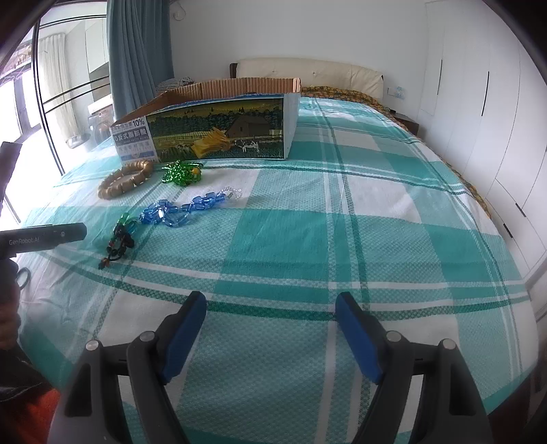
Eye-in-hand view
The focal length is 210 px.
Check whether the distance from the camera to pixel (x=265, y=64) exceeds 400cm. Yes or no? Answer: no
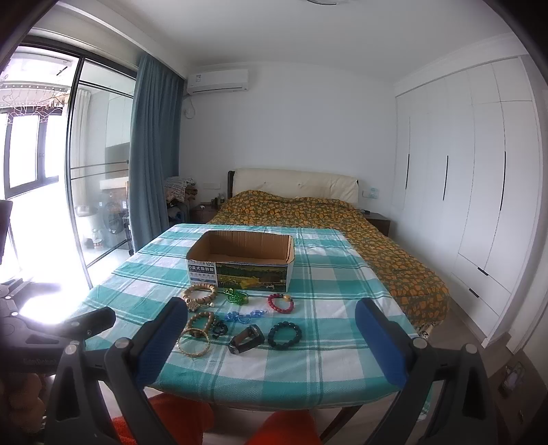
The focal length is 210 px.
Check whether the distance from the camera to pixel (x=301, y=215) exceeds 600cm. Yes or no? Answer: no
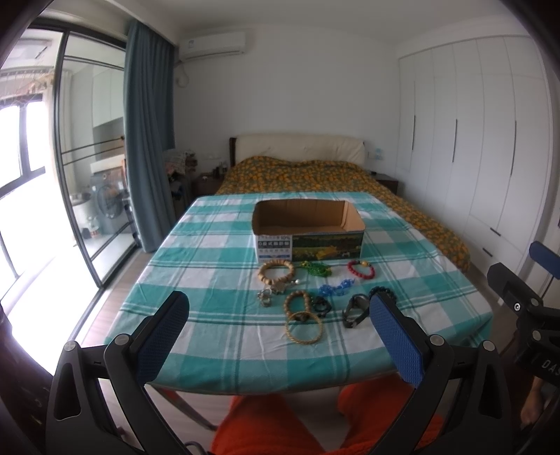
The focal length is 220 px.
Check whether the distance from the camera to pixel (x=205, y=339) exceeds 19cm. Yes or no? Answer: yes
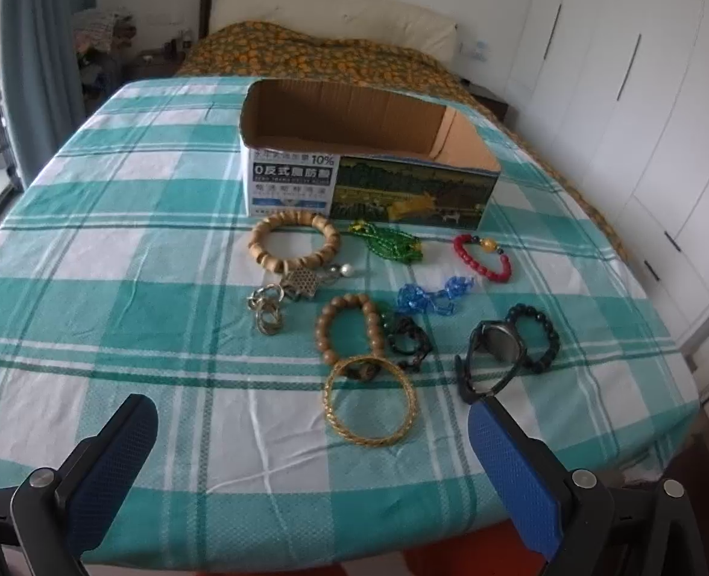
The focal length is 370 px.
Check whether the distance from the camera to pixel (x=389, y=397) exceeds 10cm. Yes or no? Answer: yes
